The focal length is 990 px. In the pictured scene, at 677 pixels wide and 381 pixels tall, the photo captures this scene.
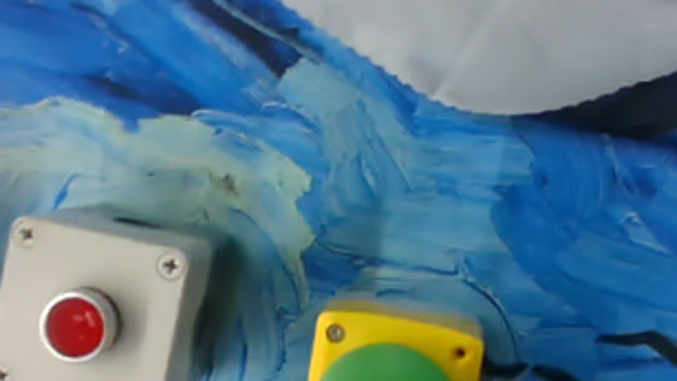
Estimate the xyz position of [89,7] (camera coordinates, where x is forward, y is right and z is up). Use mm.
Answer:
(473, -116, 85)

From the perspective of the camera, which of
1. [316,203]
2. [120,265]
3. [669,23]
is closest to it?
[120,265]

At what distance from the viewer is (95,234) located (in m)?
0.39

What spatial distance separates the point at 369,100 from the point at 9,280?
17.6 cm

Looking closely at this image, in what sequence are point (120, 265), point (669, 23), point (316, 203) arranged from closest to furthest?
1. point (120, 265)
2. point (669, 23)
3. point (316, 203)

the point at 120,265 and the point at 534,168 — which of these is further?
the point at 534,168

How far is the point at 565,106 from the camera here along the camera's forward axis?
0.43 m

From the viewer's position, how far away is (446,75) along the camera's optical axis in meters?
0.45

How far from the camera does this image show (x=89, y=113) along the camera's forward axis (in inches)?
18.69

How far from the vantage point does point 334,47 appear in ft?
1.51

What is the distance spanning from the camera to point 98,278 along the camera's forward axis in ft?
1.29

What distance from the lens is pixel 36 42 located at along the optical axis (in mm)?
476

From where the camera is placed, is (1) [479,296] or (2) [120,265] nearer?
(2) [120,265]

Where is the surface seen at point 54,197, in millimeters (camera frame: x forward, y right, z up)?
(479, -136, -3)

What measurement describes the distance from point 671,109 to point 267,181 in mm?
182

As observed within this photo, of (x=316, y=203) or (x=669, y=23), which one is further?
(x=316, y=203)

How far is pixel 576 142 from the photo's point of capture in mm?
451

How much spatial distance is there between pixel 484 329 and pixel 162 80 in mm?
190

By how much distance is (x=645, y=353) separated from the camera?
45.1 centimetres

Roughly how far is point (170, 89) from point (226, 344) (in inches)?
4.85

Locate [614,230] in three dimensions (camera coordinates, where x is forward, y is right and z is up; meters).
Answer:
(0.450, 0.125, -0.018)

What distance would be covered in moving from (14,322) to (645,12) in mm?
294

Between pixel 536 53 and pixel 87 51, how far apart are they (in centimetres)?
20.8
